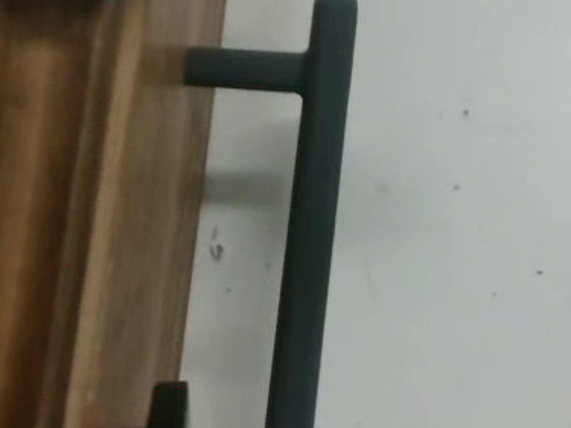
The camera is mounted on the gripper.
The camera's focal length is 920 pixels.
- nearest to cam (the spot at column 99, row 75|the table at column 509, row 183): spot at column 99, row 75
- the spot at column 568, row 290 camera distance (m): 0.35
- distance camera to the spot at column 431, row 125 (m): 0.36
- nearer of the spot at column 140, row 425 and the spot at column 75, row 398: spot at column 75, row 398
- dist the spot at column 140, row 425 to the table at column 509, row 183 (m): 0.17
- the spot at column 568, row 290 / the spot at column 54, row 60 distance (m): 0.21
